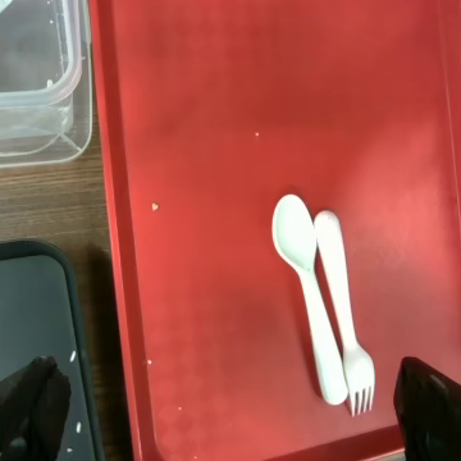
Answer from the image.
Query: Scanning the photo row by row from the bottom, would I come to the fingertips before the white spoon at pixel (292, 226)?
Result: Yes
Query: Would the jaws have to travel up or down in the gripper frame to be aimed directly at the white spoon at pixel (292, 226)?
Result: Down
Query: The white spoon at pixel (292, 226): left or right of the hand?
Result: Right
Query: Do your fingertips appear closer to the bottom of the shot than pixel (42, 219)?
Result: Yes
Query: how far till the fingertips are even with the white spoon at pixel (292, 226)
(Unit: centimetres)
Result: Roughly 19.8 cm
